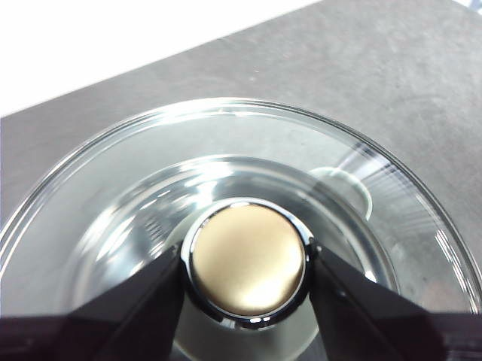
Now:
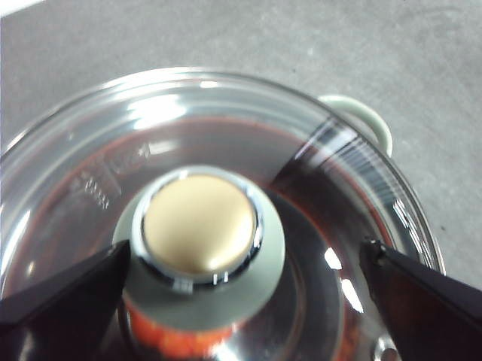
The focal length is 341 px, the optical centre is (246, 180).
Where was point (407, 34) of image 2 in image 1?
[399, 116]
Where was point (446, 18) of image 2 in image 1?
[433, 103]
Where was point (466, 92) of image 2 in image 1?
[448, 166]
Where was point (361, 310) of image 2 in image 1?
hidden
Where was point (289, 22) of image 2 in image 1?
[301, 103]
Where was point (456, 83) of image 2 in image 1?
[439, 158]
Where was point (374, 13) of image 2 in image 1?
[371, 98]
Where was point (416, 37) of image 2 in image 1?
[406, 119]
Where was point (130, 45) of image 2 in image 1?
hidden
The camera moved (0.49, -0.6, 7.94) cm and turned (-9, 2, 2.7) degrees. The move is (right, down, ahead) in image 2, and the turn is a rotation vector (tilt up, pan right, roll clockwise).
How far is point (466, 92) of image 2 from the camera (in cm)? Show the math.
Same point in image 1: (448, 166)
Lens distortion: small
Corrected for the turn = (448, 166) rotated by (9, -2, -2.7) degrees = (434, 103)
Parallax in x = 434 - 466 = -32 px
Pixels from centre = 434 - 246 = 188 px
Depth = (focal length * move right - pixels from centre * move ahead) / parallax = (341 * 0.49 - 188 * 7.94) / (-32) = (167.09 - 1492.72) / (-32) = -1325.63 / (-32) = 41.4 cm
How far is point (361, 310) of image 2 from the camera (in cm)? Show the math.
Same point in image 1: hidden, so can't triangulate
Estimated depth ~ 19.6 cm
